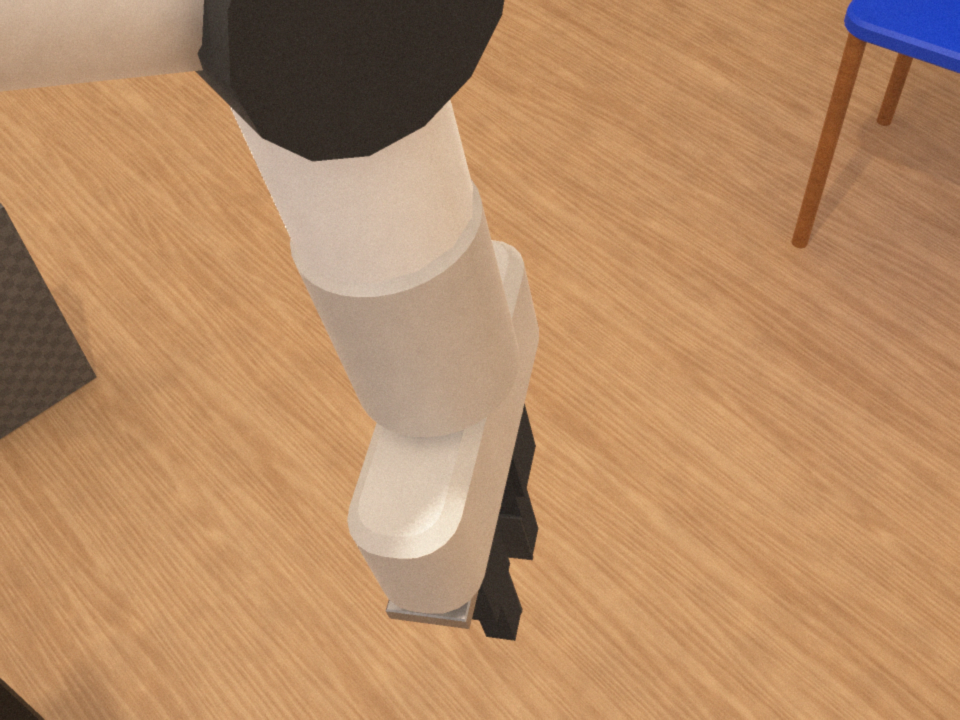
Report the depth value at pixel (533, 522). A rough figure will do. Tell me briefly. Looks like 40 centimeters.
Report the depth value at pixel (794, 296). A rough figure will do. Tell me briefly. Looks like 179 centimeters.
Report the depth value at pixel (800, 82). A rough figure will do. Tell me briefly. Looks like 213 centimeters.
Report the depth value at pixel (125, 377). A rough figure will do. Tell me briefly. Looks like 175 centimeters.
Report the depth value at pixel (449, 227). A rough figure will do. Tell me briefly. Looks like 23 centimeters.
